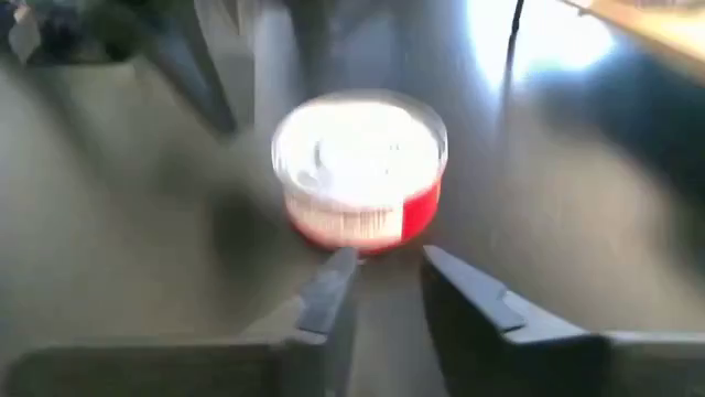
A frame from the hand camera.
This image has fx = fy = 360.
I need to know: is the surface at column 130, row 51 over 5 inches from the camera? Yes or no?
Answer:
yes
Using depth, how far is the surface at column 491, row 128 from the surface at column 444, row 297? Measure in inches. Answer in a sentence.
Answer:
I'd say 6.9 inches.
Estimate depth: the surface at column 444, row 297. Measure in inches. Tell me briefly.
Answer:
Roughly 3.2 inches from the viewpoint.
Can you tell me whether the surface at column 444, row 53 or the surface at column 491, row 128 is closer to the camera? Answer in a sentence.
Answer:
The surface at column 491, row 128 is the nearer one.
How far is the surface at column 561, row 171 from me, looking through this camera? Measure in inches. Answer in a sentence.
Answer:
The surface at column 561, row 171 sits about 7.9 inches away.
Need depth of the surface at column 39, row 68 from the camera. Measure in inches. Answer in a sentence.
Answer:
It's 13.2 inches away.
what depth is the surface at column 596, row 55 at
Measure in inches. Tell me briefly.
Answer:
11.6 inches, roughly.
